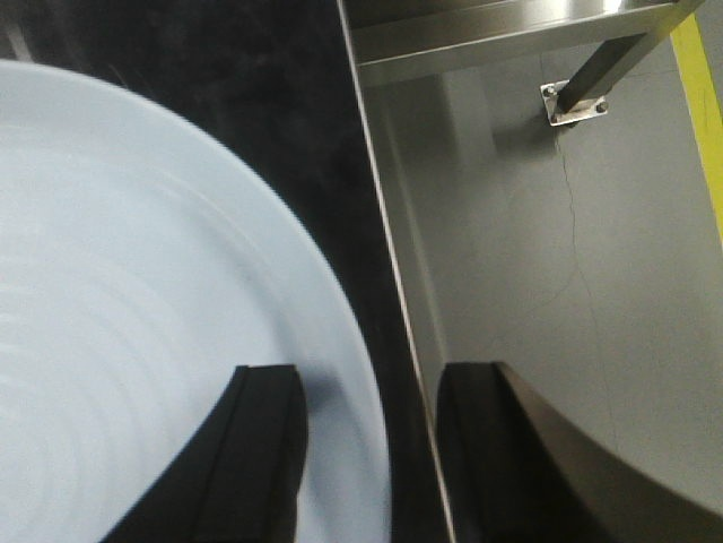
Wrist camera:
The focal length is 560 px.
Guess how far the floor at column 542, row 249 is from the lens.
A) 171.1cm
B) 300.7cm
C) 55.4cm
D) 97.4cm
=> D
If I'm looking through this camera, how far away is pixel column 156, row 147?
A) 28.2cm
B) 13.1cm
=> B
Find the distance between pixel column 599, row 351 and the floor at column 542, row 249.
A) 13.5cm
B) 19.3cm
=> B
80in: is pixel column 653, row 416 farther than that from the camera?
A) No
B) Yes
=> A
